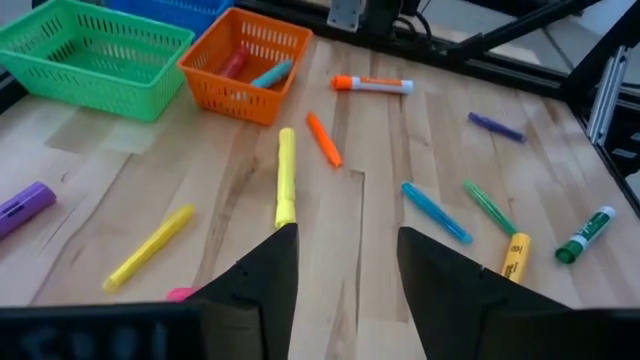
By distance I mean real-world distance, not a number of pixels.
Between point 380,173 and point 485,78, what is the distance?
0.33 metres

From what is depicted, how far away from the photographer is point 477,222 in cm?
34.5

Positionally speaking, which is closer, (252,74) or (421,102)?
(252,74)

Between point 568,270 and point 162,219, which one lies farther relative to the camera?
point 568,270

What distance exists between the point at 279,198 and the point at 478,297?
0.804ft

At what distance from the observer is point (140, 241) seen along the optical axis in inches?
10.14

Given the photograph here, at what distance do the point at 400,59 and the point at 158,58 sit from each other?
36.3 centimetres

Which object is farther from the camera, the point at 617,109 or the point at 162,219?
the point at 617,109

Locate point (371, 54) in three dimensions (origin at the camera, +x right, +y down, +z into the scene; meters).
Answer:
(0.079, -0.209, 0.525)

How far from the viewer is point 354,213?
1.048ft

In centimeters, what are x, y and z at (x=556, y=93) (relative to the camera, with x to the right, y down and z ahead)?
(40.7, -15.6, 55.8)

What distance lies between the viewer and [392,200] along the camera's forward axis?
34.0 centimetres

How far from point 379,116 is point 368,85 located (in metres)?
0.05

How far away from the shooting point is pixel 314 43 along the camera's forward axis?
510 mm

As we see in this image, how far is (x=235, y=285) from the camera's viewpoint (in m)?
0.07

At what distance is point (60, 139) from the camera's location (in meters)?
0.30

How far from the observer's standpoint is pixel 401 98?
0.46 metres

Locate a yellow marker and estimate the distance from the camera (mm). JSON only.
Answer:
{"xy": [287, 175], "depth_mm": 312}
